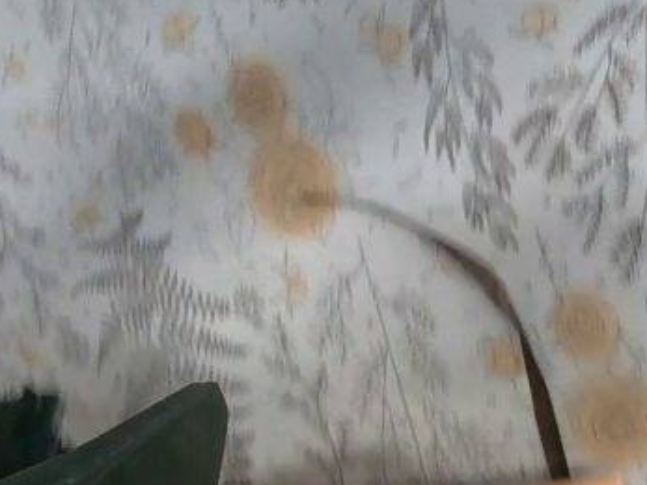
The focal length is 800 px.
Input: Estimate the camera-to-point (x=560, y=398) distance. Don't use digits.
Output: three hundred fifteen millimetres
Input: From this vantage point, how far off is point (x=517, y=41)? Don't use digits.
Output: two hundred ninety-seven millimetres
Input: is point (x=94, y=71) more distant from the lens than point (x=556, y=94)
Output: yes
